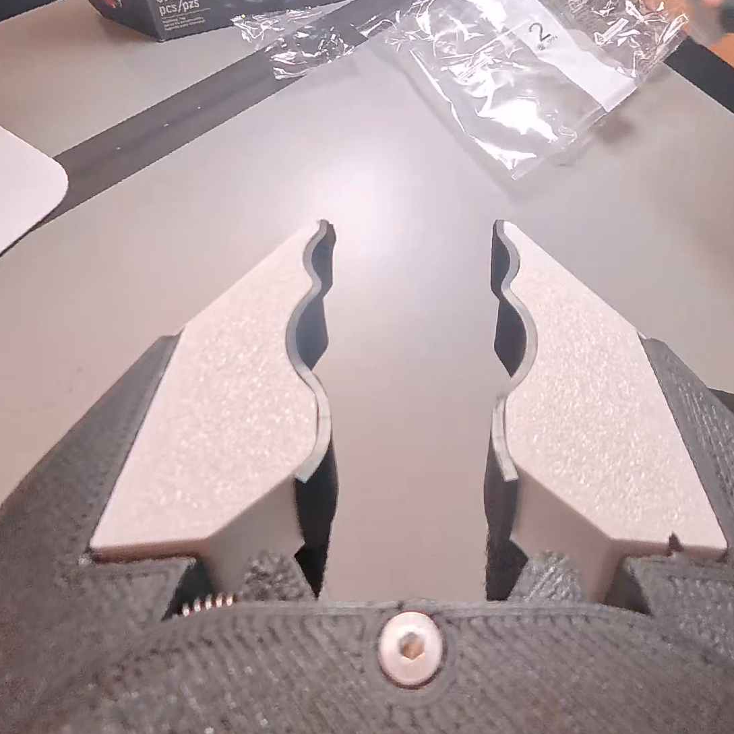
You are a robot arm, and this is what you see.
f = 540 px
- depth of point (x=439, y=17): 441 millimeters.
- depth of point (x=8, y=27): 435 millimeters.
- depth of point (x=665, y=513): 67 millimeters.
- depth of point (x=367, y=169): 417 millimeters.
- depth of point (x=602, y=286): 399 millimeters.
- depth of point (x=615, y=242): 412 millimeters.
